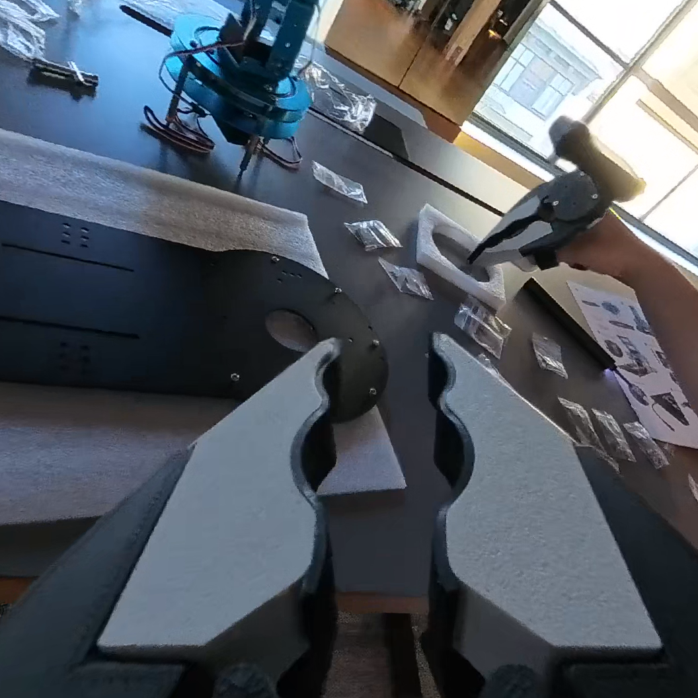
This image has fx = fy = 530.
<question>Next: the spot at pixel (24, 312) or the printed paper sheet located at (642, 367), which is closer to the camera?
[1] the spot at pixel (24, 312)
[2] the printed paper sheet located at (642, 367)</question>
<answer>[1] the spot at pixel (24, 312)</answer>
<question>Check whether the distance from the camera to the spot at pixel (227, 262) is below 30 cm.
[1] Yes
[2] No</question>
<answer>[2] No</answer>
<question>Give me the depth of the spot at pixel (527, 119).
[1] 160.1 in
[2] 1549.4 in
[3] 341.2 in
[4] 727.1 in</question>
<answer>[1] 160.1 in</answer>
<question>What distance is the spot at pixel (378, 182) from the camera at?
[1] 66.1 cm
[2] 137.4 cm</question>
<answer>[1] 66.1 cm</answer>
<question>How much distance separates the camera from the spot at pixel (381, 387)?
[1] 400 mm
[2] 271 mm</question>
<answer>[1] 400 mm</answer>
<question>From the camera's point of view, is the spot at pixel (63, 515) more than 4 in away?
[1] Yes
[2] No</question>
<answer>[1] Yes</answer>
